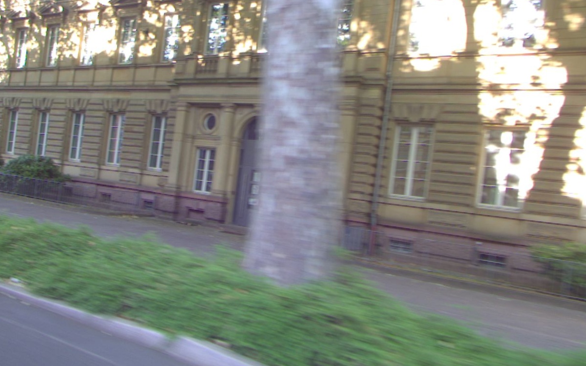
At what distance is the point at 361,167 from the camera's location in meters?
15.2

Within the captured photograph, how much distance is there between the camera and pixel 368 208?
595 inches

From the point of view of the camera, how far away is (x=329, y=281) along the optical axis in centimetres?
469

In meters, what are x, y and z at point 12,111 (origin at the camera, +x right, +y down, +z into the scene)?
(-14.92, -3.71, 24.01)

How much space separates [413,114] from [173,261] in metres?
11.3

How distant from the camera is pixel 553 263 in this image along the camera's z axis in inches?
427

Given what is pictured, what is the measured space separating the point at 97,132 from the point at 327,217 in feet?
61.0

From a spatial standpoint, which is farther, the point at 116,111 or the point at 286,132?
the point at 116,111

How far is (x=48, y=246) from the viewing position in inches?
250

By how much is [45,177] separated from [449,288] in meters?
15.9

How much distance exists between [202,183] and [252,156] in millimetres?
3218

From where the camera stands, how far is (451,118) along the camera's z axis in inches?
587

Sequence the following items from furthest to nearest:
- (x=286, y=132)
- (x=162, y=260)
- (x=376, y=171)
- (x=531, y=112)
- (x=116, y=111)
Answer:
1. (x=116, y=111)
2. (x=376, y=171)
3. (x=531, y=112)
4. (x=162, y=260)
5. (x=286, y=132)

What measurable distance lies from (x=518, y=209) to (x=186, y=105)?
11.4m

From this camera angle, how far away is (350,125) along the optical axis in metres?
15.3

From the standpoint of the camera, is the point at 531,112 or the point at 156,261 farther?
the point at 531,112

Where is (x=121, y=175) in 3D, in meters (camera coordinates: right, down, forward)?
(-7.40, -0.31, 19.96)

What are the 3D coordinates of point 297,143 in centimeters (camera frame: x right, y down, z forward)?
(3, -38, 483)

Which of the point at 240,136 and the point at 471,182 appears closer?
the point at 471,182

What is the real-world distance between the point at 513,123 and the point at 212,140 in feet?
31.7

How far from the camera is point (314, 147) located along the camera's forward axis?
4784mm

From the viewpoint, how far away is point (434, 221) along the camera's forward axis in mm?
14870

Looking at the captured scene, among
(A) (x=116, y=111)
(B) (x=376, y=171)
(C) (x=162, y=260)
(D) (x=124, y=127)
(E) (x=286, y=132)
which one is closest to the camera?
(E) (x=286, y=132)
